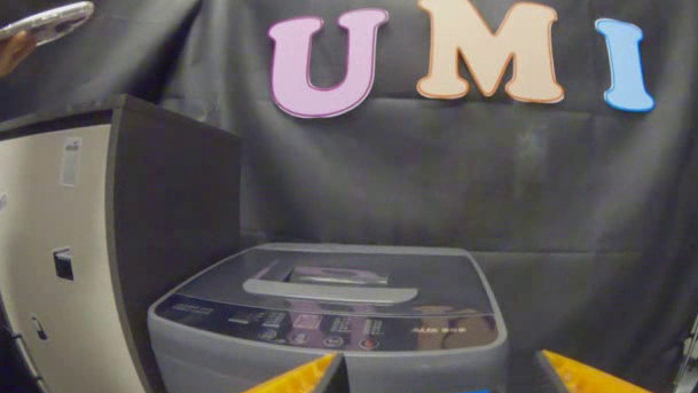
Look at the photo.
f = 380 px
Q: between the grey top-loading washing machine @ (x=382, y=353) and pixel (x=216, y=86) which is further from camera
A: pixel (x=216, y=86)
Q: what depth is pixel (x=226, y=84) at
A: around 92.3 cm
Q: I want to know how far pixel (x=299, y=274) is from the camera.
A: around 51.1 cm
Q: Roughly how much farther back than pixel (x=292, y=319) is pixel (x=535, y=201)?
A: around 36.3 cm
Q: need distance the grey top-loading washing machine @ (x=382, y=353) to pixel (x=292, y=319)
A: around 10.8 cm
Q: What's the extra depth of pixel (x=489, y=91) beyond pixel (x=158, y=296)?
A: around 32.2 cm
